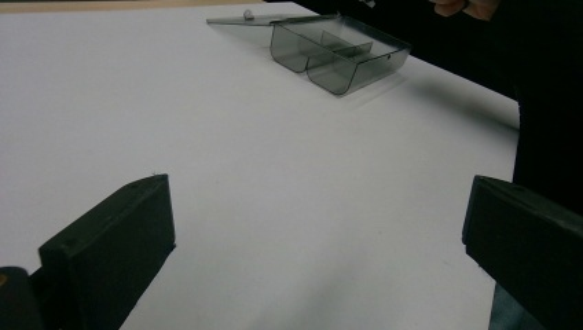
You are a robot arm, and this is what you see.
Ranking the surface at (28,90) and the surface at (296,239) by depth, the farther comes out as the surface at (28,90).
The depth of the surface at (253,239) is 17.9 centimeters.
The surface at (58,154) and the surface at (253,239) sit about 13.9 centimeters from each other.
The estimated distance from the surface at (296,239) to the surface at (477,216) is 11.9 centimeters.
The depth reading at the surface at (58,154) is 19.2 centimeters.
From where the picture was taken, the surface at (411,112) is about 37.1 centimeters away.
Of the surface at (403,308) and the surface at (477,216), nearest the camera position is the surface at (477,216).
